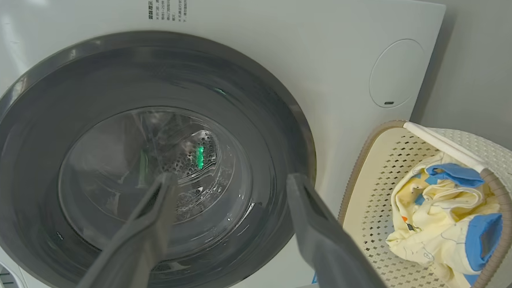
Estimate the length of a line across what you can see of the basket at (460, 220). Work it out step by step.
True size ≈ 23.7 cm
Edges: (388, 123), (509, 284)
Apparent size = √((509 - 388)² + (284 - 123)²) = 201 px
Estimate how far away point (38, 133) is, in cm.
34.1
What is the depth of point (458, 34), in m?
0.431
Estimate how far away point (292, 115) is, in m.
0.382
